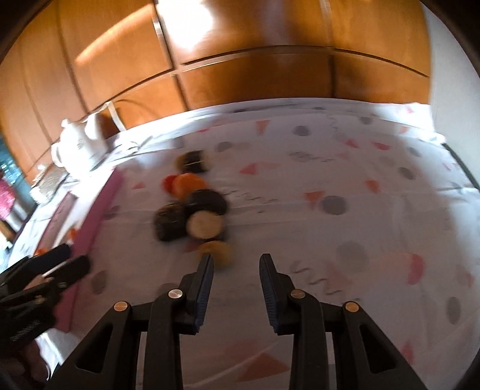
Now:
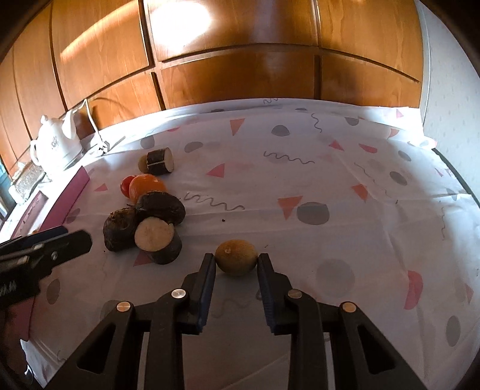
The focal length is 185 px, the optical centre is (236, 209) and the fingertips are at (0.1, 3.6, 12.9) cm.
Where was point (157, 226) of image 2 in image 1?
[208, 217]
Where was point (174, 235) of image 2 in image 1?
[222, 225]
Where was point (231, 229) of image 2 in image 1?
[268, 219]
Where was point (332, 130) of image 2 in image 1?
[348, 130]
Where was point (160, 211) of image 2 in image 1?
[208, 206]
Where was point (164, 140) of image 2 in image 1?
[195, 140]
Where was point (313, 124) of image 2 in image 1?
[331, 124]
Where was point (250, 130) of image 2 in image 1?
[275, 131]
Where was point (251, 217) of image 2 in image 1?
[283, 209]
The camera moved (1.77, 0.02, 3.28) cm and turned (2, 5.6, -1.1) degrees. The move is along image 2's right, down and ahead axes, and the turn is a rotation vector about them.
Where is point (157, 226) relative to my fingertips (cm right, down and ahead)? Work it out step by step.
Same point in image 1: (208, 217)
Lens distortion: too large to triangulate
Depth by eye ≈ 13.5 cm
Right of the camera ≈ -6.1 cm
Down from the camera ≈ 1.3 cm
From the fingertips = (right, down, depth) - fingertips = (-6.1, 1.3, 13.5) - (0.1, 3.6, 12.9) = (-6.2, -2.3, 0.6) cm
Would the fingertips close on that exact spot? no
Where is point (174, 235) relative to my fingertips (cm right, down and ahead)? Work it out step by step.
Same point in image 1: (222, 225)
Lens distortion: too large to triangulate
Depth by eye ≈ 13.3 cm
Right of the camera = (x - centre x) × depth / focal length = (174 - 236) × 13.3 / 185 = -4.5 cm
Down from the camera = (y - centre y) × depth / focal length = (235 - 209) × 13.3 / 185 = 1.9 cm
From the fingertips = (right, down, depth) - fingertips = (-4.5, 1.9, 13.3) - (0.1, 3.6, 12.9) = (-4.6, -1.7, 0.4) cm
Would the fingertips close on that exact spot? maybe
